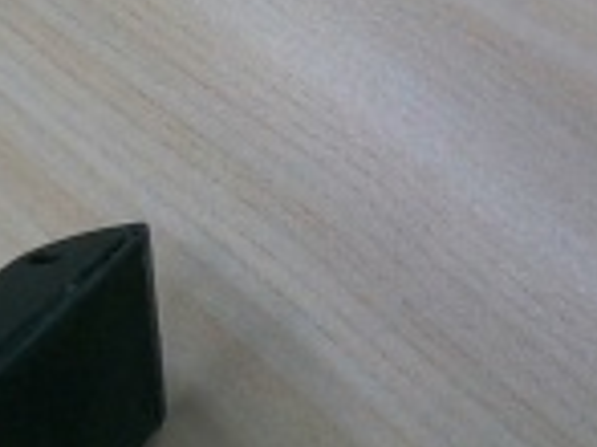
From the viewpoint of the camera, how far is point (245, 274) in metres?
0.11

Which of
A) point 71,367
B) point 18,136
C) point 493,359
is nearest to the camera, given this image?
point 71,367

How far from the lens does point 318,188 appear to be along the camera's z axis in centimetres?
11.3

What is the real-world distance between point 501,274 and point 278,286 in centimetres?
2.7

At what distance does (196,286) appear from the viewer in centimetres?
11.1

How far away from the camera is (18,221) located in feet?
0.39

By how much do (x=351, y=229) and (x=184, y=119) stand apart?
28mm

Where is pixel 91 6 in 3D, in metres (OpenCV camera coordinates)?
(-0.029, -0.031, 0.133)

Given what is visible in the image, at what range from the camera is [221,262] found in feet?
0.37

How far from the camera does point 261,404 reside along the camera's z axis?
103mm

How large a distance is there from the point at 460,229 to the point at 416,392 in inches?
0.82

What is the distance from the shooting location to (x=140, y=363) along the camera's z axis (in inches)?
3.36

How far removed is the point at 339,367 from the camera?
0.10 m

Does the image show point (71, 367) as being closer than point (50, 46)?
Yes

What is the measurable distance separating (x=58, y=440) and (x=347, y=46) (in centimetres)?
6.9

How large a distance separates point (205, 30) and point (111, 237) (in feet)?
0.17

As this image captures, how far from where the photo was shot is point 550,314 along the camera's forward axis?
101 millimetres

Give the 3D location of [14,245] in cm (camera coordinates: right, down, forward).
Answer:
(-3.4, 0.3, 11.8)

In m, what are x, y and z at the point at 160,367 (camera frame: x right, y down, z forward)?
(-0.014, 0.015, 0.099)

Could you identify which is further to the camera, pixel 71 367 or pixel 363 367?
pixel 363 367

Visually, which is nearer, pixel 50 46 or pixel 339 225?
pixel 339 225

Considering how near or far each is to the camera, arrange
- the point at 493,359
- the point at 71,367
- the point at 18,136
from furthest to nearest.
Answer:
the point at 18,136 > the point at 493,359 > the point at 71,367

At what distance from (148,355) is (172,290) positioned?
0.99 inches
